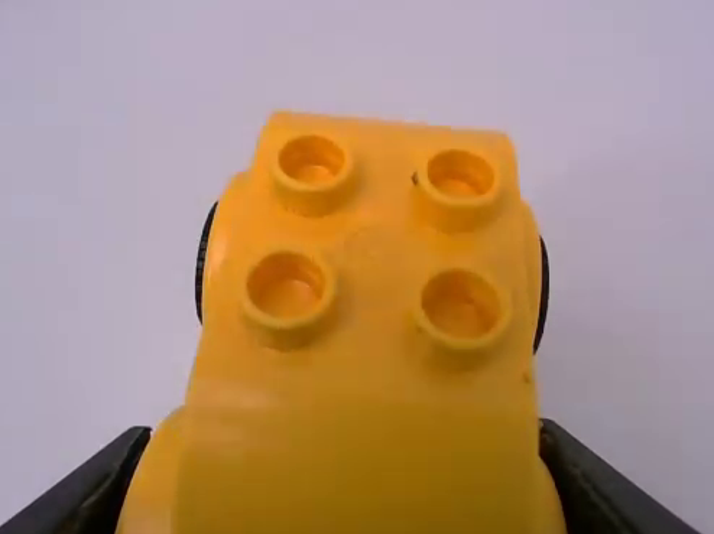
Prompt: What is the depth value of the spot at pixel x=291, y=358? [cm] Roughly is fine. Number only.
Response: 6

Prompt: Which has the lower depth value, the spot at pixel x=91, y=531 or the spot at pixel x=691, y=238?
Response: spot at pixel x=91, y=531

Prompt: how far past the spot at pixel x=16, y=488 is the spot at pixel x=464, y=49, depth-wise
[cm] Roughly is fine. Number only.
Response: 4

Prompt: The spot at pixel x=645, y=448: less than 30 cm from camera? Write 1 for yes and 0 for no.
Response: 1

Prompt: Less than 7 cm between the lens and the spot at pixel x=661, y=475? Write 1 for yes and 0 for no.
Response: 0

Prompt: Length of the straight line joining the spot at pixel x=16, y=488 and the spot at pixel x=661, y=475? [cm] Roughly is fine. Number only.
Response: 20

